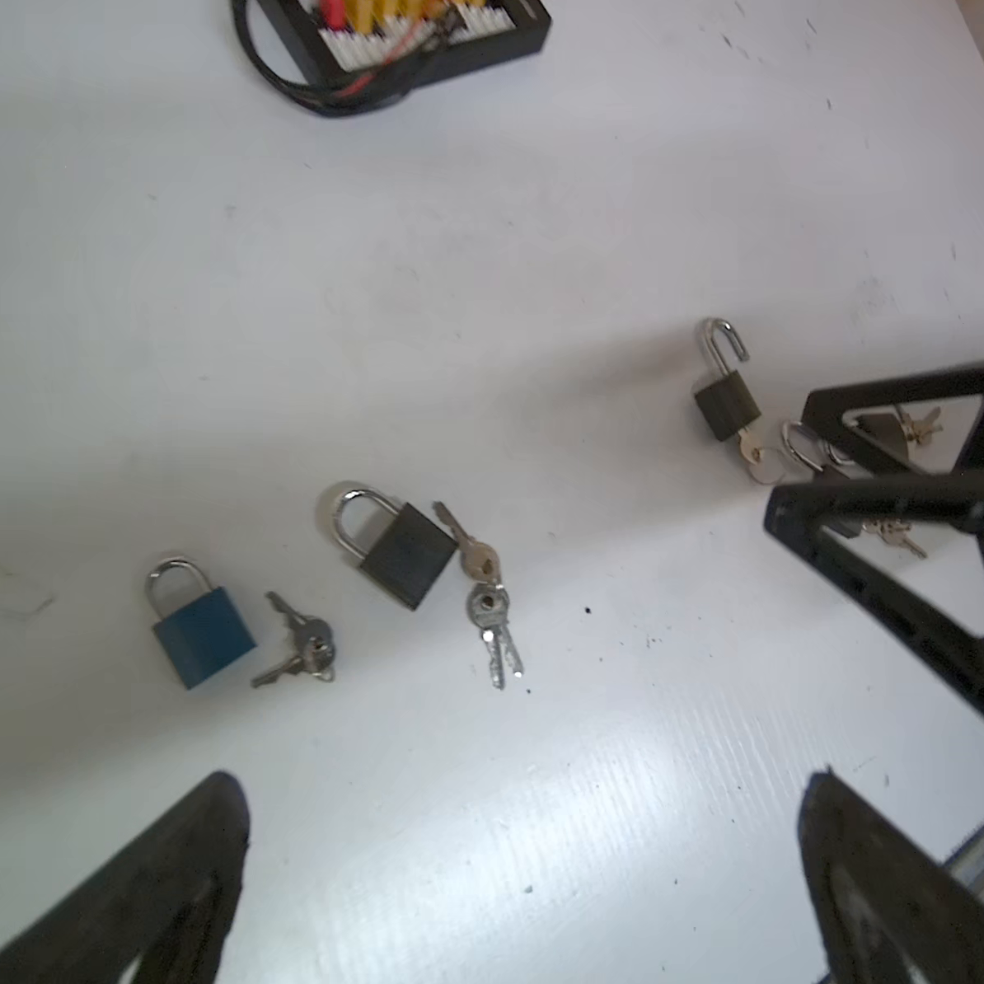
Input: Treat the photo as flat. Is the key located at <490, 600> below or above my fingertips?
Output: Above.
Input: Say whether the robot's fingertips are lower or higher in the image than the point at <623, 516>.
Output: Lower.
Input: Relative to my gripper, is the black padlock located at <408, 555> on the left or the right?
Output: Left.
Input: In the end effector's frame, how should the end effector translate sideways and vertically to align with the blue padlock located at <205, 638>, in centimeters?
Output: Left: 11.0 cm, down: 4.1 cm.
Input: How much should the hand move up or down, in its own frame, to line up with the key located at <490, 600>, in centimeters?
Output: Down: 5.9 cm.
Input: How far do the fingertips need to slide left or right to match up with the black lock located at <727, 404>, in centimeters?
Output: Right: 11.2 cm.
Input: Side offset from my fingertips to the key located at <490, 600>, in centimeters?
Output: Left: 1.3 cm.
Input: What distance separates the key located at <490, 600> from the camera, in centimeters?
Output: 23.9 cm.
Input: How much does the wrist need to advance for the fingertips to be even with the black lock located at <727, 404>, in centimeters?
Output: 22.2 cm.
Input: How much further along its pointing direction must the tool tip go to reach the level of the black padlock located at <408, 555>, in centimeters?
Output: 12.6 cm.
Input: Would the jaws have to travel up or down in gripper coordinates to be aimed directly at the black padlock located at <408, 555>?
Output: Down.
